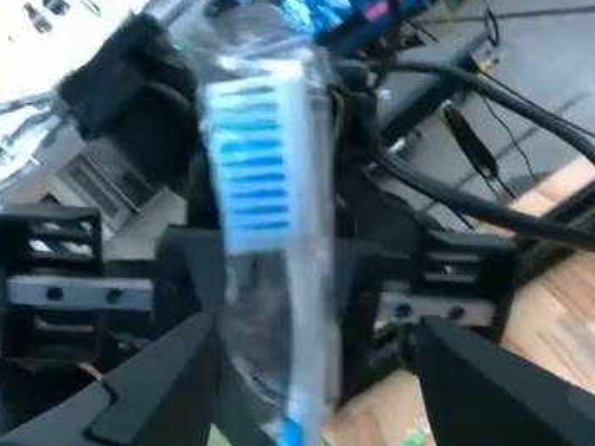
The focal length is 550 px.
Operator: What's the depth of the spot at column 553, row 386 in this frame in cm?
Robot: 7.4
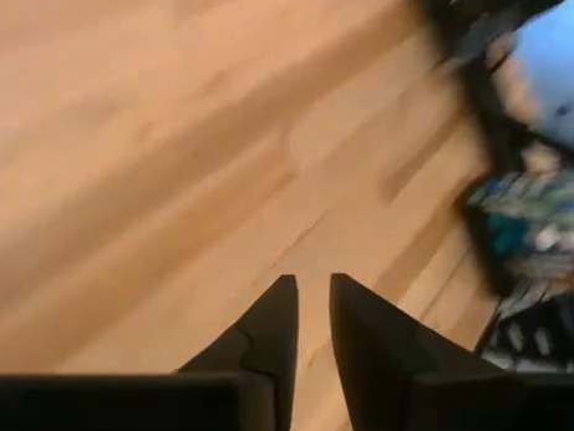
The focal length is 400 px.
Operator: What's the depth of the spot at column 471, row 173 in this frame in cm?
Robot: 53.5
